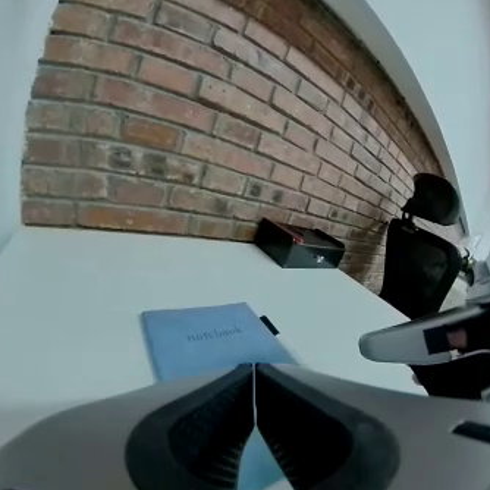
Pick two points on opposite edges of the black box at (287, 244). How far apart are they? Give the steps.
True size ≈ 26.2 cm
Edges: (254, 238), (340, 256)
Size in pixels = sqrt((340 - 254)^2 + (256 - 238)^2) = 88 px
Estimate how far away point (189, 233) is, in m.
0.521
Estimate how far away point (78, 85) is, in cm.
26.7
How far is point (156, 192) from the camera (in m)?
0.436
